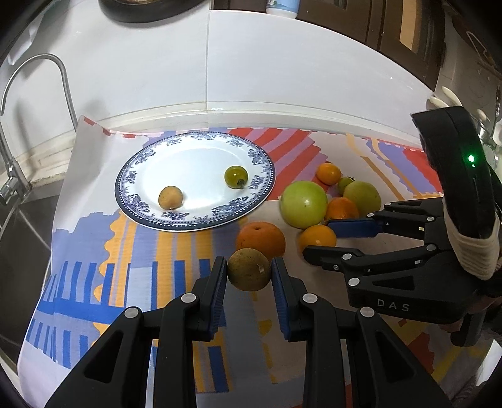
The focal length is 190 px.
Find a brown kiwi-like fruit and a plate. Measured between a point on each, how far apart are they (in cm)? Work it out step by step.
Brown kiwi-like fruit: at (248, 271), depth ≈ 10.8 cm
Plate: at (192, 162), depth ≈ 26.9 cm
Difference in the image plane ≈ 13.7 cm
Depth difference = 26.9 - 10.8 = 16.1 cm
Distance = √(difference in the image plane² + depth difference²) = √(13.7² + 16.1²) = 21.1 cm
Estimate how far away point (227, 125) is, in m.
0.339
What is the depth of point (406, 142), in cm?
42.1
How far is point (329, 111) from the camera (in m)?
0.358
